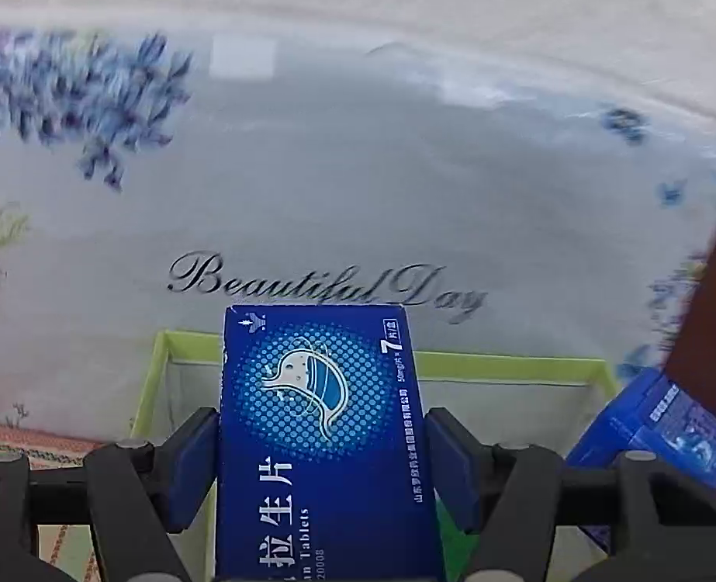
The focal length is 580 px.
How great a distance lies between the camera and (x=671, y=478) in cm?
8.3

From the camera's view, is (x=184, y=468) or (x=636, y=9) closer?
(x=184, y=468)

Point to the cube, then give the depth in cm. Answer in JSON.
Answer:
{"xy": [661, 430], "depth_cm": 17.0}

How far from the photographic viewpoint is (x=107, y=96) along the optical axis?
0.784 ft

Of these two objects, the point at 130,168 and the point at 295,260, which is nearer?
the point at 130,168

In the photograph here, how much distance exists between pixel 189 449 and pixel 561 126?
238 millimetres

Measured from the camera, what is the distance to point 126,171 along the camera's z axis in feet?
0.85

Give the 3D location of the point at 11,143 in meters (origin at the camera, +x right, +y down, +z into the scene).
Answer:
(-0.171, -0.073, 0.241)

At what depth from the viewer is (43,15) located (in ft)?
0.77

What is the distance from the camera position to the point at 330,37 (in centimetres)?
25.5

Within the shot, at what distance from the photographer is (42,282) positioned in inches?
11.08

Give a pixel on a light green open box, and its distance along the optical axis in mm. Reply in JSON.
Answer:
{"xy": [525, 364], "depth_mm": 341}

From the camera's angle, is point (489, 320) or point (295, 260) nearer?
point (295, 260)

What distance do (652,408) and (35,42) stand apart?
30.7cm

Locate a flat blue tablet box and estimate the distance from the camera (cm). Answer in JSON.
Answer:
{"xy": [323, 422], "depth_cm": 13.6}

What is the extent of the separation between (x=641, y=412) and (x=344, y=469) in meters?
0.11

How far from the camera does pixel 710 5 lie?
0.26 m

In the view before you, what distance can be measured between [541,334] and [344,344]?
8.64 inches

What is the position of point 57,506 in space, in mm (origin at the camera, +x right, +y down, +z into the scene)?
(-52, 38, 86)

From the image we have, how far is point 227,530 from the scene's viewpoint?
0.381 feet
